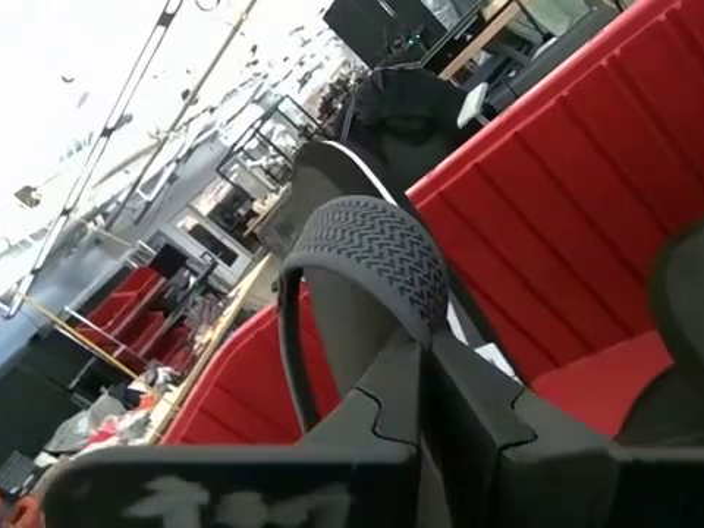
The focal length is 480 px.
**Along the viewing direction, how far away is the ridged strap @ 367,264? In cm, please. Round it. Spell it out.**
eleven centimetres

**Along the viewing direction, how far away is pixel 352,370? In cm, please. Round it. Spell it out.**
fifteen centimetres

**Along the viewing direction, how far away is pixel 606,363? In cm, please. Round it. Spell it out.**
thirty-three centimetres

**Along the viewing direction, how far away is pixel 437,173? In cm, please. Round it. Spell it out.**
thirty centimetres

